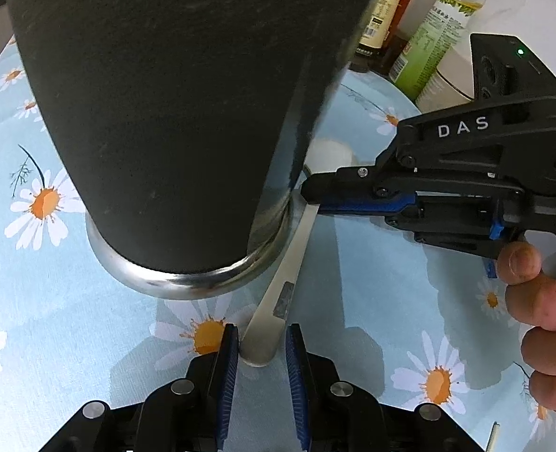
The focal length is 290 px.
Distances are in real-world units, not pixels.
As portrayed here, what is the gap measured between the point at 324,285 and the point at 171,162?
0.363 ft

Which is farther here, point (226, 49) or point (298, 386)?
point (298, 386)

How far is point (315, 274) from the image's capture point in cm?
15.5

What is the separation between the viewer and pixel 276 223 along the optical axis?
14.1cm

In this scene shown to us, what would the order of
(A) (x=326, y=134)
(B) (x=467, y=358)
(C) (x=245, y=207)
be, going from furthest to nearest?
(A) (x=326, y=134) → (B) (x=467, y=358) → (C) (x=245, y=207)

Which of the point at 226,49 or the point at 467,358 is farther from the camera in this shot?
the point at 467,358

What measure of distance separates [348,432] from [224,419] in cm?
3.7

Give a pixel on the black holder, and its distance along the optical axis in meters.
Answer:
[176,101], 0.052 meters

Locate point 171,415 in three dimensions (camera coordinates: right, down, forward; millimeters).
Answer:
(-28, 48, 60)

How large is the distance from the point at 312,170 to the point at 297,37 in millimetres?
147

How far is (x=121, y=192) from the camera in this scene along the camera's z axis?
76 mm

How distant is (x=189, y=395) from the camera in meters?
0.07

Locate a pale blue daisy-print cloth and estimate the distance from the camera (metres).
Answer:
[83, 322], 0.113 metres

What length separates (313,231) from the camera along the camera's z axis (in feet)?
0.55

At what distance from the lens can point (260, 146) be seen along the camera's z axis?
7.2 cm

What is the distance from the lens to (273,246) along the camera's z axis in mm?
152

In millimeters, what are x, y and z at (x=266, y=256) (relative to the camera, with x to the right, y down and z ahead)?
(-6, 16, 148)

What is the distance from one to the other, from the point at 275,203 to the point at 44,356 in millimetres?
134

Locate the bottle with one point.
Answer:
(441, 25)

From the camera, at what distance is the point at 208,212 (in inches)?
3.53
